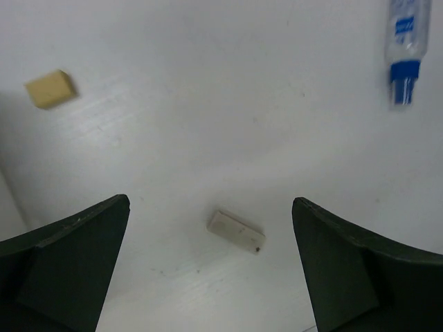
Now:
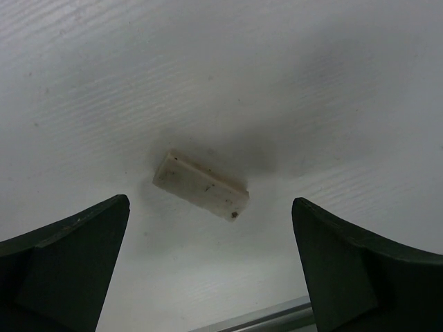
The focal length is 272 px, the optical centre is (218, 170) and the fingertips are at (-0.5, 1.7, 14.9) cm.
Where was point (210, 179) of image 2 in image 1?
[242, 225]
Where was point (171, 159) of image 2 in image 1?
[219, 214]
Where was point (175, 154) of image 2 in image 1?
[220, 212]
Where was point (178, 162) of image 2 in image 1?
[223, 216]
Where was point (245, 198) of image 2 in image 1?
[263, 237]
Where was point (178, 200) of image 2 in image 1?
[222, 241]
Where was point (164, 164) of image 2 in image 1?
[215, 217]
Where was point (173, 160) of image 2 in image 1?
[220, 214]
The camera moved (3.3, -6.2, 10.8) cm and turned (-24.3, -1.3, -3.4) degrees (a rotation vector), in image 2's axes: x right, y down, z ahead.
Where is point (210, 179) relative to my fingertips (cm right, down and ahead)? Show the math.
In image 1: (242, 225)
Lens distortion: small
Without the rotation = (242, 225) rotated by (24.3, 1.3, 3.4) degrees = (249, 109)
Shift in y = 109 − 179 = -70 px
Pixels from centre = 109 − 170 = -61 px
Depth = (focal length × move down − pixels from centre × move ahead) / shift = (272 × (-6.2) − (-61) × 10.8) / (-70) = (-1686.4 − (-658.8)) / (-70) = -1027.6 / (-70) = 14.7 cm
Right of the camera = (x − centre x) × depth / focal length = (210 − 218) × 14.7 / 272 = -0.4 cm
Down from the camera = (y − centre y) × depth / focal length = (179 − 170) × 14.7 / 272 = 0.5 cm
Offset = (right, down, depth) − fingertips = (-0.4, 0.5, 14.7) − (-0.5, 1.7, 14.9) = (0.1, -1.2, -0.2) cm
Between the fingers? maybe
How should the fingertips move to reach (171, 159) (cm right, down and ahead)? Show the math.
In image 1: (219, 214)
Lens distortion: small
Without the rotation = (219, 214) rotated by (24.3, 1.3, 3.4) degrees = (226, 97)
Shift in y = 97 − 159 = -62 px
Pixels from centre = 97 − 170 = -73 px
Depth = (focal length × move down − pixels from centre × move ahead) / shift = (272 × (-6.2) − (-73) × 10.8) / (-62) = (-1686.4 − (-788.4)) / (-62) = -898 / (-62) = 14.5 cm
Right of the camera = (x − centre x) × depth / focal length = (171 − 218) × 14.5 / 272 = -2.5 cm
Down from the camera = (y − centre y) × depth / focal length = (159 − 170) × 14.5 / 272 = -0.6 cm
Offset = (right, down, depth) − fingertips = (-2.5, -0.6, 14.5) − (-0.5, 1.7, 14.9) = (-2.0, -2.3, -0.4) cm
Between the fingers? maybe
